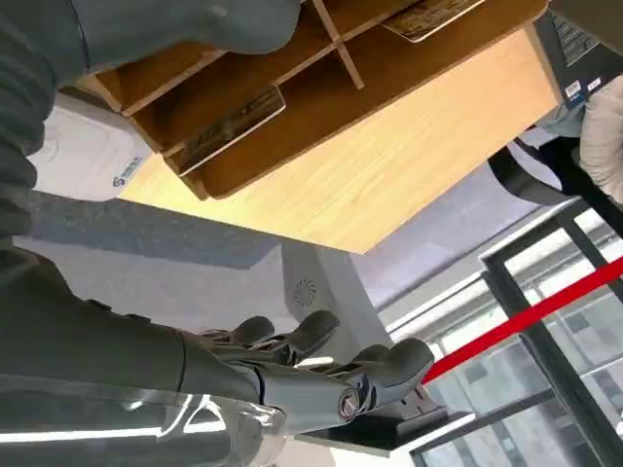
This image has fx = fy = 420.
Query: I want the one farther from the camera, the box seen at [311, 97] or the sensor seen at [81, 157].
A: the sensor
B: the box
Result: A: the sensor
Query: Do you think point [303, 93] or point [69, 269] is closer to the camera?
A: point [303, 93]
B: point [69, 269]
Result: A: point [303, 93]
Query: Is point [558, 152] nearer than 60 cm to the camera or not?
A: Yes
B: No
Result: B: No
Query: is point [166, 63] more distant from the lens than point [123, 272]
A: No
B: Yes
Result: A: No
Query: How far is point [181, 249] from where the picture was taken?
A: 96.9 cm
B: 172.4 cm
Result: B: 172.4 cm
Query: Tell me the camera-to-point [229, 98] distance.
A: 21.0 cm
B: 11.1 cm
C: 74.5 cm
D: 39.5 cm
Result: A: 21.0 cm
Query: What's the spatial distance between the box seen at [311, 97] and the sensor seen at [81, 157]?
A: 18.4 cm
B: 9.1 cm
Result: A: 18.4 cm
